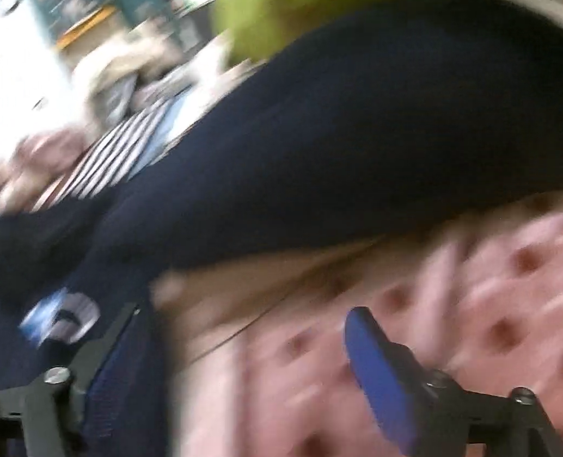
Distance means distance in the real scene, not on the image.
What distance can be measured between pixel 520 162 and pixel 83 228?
459 millimetres

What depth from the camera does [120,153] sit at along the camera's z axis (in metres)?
0.843

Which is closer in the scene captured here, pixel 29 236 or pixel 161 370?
pixel 161 370

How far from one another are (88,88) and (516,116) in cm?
196.1

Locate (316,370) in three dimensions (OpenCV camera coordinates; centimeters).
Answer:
(1.9, 7.2, 15.9)

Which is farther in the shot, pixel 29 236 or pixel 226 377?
pixel 29 236

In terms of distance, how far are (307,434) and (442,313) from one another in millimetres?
85

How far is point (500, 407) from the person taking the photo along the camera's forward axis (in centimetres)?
6.2

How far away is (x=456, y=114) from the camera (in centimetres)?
15.6

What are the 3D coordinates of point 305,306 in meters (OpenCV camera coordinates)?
(0.015, 0.046, 0.196)

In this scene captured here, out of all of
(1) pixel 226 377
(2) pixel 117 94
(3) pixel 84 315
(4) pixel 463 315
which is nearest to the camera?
(4) pixel 463 315

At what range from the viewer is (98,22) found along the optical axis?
210.9 centimetres

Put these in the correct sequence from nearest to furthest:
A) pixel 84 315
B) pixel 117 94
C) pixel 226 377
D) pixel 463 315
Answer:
pixel 463 315, pixel 226 377, pixel 84 315, pixel 117 94

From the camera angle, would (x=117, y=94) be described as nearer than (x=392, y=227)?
No

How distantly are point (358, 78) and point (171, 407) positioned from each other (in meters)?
0.217

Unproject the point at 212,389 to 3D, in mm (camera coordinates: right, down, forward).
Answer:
(-38, 94, 176)

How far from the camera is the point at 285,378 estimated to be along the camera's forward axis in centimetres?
16.3

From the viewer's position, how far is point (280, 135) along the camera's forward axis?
183 mm

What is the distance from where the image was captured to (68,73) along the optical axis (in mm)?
2367

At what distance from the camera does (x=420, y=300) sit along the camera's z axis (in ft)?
0.516

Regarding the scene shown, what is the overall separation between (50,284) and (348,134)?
1.367ft

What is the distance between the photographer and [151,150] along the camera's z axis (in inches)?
27.06

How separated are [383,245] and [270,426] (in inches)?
4.82
